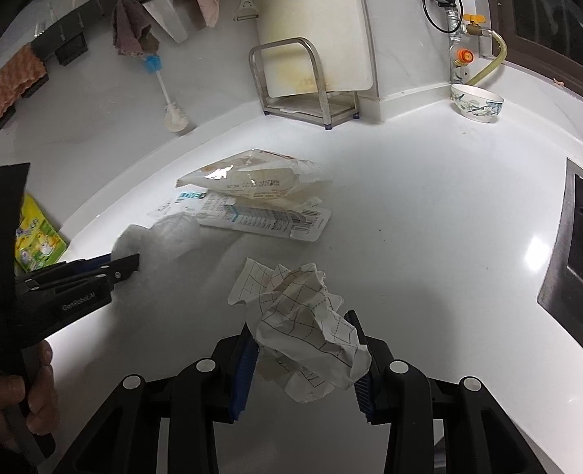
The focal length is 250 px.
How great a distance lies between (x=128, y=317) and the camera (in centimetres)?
21.0

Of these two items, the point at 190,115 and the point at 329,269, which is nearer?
the point at 329,269

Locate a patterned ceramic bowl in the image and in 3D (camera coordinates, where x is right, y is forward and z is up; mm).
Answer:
(477, 103), at (341, 323, 262)

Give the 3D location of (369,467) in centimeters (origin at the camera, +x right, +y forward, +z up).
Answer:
(4.3, 9.2, -13.1)

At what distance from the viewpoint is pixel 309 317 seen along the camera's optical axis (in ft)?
0.272

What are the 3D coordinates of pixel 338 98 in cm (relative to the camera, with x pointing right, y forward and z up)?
(8.6, 42.3, 26.8)

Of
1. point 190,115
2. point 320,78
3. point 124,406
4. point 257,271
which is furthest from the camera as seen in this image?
point 190,115

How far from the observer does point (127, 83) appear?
339 millimetres

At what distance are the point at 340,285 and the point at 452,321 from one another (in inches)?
3.58

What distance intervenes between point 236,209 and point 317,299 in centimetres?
18.0

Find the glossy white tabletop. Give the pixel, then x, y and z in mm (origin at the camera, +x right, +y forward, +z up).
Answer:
(442, 236), at (136, 197, 3)

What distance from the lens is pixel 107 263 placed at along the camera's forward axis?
159mm

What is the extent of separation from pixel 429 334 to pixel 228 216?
21.0 cm

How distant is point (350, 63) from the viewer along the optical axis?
0.945 ft

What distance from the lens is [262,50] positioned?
409mm

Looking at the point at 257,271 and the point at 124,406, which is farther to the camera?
the point at 257,271

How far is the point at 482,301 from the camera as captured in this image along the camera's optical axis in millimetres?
146

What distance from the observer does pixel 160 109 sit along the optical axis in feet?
1.344

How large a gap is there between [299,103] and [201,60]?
229mm
